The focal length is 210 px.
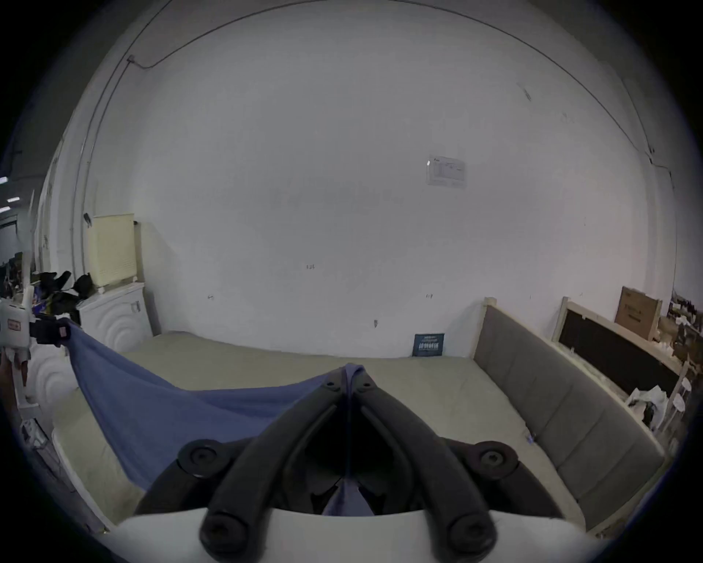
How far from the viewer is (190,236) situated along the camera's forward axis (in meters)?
1.012

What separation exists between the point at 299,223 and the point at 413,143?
695 millimetres

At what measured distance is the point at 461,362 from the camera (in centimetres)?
96.3

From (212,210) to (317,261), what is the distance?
0.705 m

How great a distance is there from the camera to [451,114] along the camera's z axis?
2.586ft

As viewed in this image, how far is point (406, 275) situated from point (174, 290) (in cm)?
149.5

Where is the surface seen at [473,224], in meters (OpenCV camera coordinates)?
(0.621, -0.294, 0.918)

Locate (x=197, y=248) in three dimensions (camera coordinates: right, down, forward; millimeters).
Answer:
(-933, -203, 1025)

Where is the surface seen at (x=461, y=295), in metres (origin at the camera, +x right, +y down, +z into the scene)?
(0.580, 0.071, 0.997)

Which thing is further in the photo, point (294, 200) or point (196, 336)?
point (196, 336)

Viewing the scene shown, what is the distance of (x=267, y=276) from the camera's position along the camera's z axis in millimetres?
1034

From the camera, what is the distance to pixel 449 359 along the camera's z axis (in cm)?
100.5

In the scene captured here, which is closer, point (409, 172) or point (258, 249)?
point (409, 172)

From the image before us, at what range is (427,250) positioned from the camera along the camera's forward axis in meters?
0.962

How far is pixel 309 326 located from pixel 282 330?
0.162 metres

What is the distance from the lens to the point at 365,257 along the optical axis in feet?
3.238

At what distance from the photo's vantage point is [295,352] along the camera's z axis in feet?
3.642

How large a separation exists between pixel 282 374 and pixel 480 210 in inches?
49.96

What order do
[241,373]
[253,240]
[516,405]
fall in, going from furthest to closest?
[253,240] → [241,373] → [516,405]

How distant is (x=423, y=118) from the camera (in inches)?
31.92

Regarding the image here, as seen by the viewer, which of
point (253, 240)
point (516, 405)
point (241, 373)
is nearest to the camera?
point (516, 405)

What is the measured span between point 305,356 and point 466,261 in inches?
38.48
